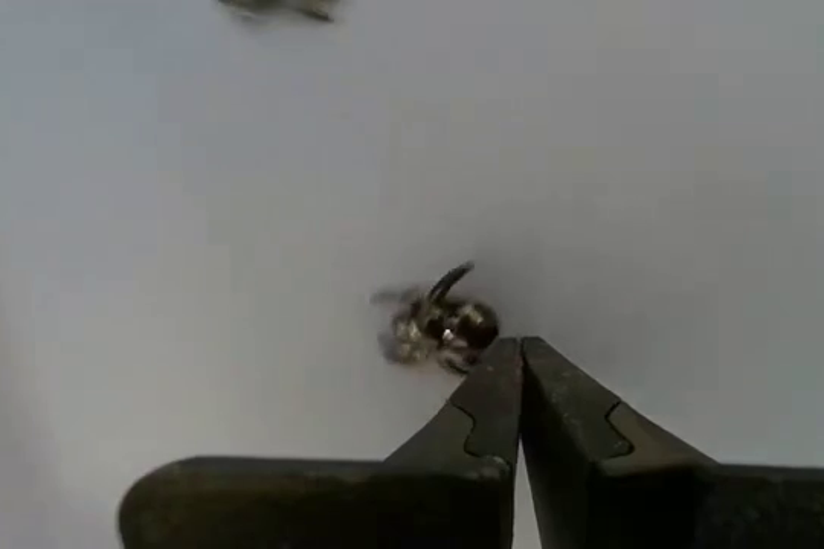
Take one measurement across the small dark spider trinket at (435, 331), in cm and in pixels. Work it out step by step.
Physical span ≈ 2.7 cm
Opposite edges: (386, 354), (489, 307)
Span in pixels = √((489 - 386)² + (354 - 307)²) = 113 px
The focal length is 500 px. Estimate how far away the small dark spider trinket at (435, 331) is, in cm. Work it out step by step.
Distance from the camera = focal length · physical span / span in pixels = 500 · 2.7 / 113 = 11.9 cm
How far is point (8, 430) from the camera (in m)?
0.137
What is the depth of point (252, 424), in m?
0.124
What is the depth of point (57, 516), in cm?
13.7
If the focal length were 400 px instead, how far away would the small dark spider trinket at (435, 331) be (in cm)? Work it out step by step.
Distance from the camera = focal length · physical span / span in pixels = 400 · 2.7 / 113 = 9.6 cm
